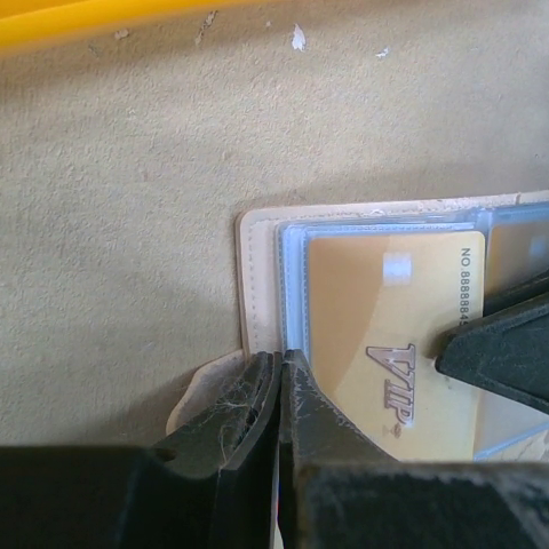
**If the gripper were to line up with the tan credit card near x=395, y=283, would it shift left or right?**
right

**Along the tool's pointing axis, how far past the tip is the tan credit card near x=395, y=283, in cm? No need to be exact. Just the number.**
2

